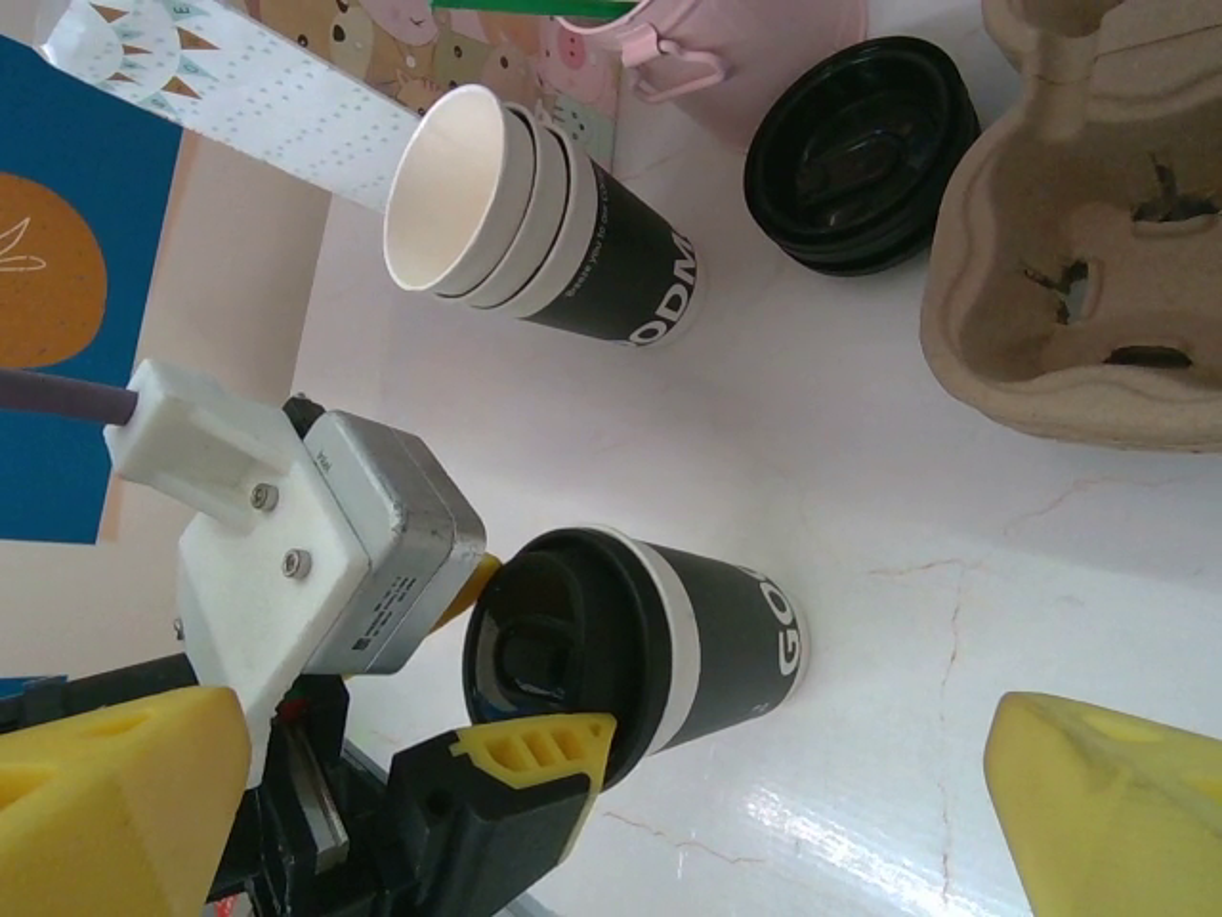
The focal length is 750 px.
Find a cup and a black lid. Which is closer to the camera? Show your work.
Cup: at (673, 640), depth ≈ 23.4 cm
Black lid: at (863, 142), depth ≈ 31.1 cm
Depths: 23.4 < 31.1
Answer: cup
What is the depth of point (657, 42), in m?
0.29
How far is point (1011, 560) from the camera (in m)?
0.27
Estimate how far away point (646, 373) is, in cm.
41.0
